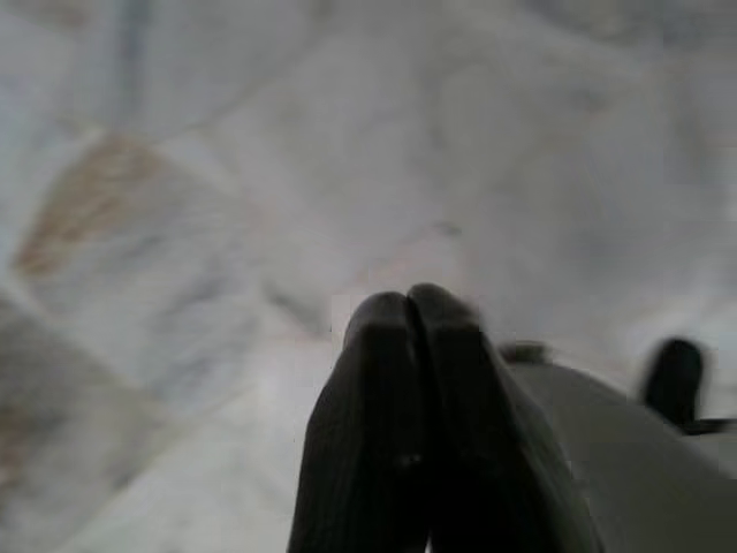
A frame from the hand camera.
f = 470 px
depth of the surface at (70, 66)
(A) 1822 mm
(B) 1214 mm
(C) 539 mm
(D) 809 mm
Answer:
D
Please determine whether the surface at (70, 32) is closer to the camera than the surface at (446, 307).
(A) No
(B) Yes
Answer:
A
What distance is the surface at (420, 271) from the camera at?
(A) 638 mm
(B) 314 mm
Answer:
A
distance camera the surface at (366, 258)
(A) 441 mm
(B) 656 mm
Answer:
B
